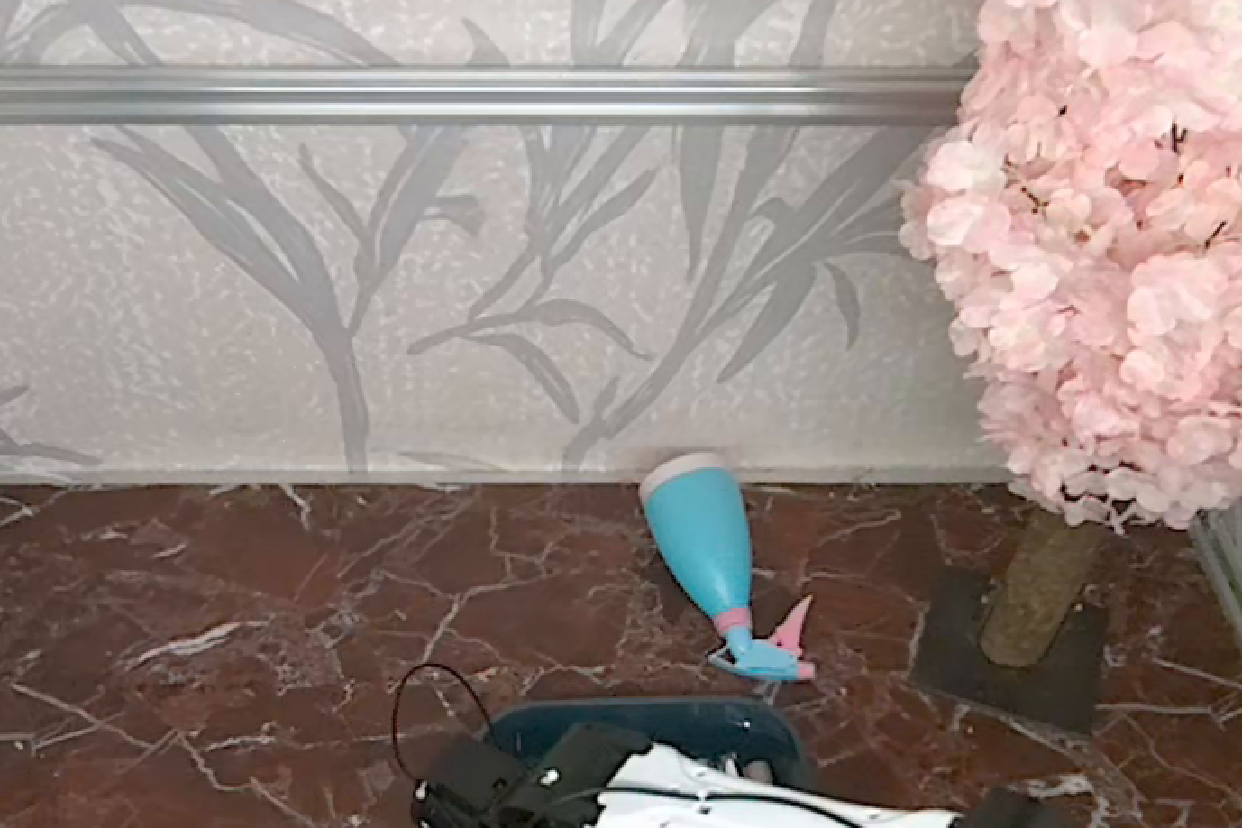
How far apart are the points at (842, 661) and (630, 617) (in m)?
0.181
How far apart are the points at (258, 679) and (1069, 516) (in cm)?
63.2
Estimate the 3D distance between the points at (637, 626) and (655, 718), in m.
0.099
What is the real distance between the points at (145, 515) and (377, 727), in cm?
32.8
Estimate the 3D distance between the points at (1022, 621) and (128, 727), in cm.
71.6
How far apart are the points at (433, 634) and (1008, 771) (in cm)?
47.5
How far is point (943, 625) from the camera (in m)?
1.129
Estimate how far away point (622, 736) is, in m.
0.687
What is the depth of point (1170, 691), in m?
1.092
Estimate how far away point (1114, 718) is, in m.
1.067
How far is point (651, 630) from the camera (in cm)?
112.8
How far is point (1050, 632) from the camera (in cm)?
105.4
